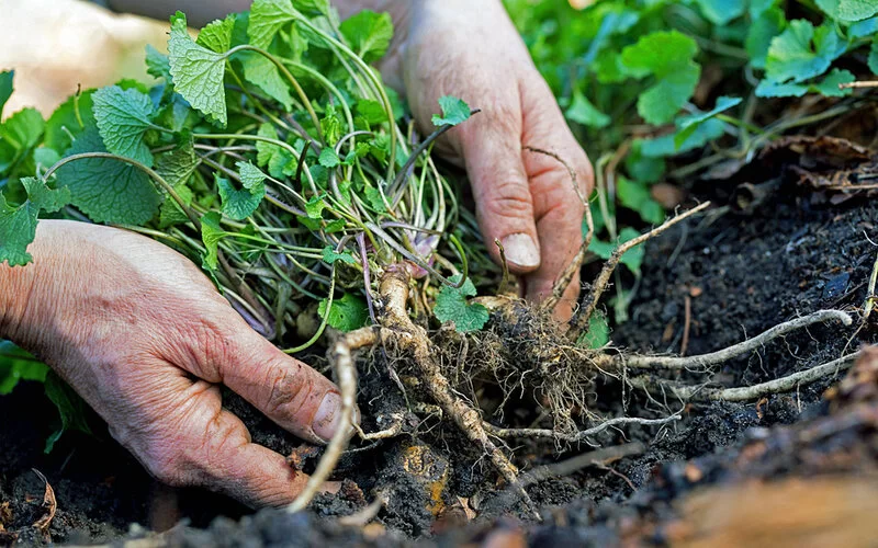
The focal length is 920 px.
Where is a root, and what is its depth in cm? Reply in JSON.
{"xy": [725, 352], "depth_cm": 37.5}
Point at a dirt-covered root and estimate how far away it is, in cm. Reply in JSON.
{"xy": [436, 377], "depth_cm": 35.9}
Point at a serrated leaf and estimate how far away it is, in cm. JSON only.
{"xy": [198, 72], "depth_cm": 35.8}
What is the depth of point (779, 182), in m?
0.458
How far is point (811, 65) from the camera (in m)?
0.463
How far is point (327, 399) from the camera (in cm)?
36.4
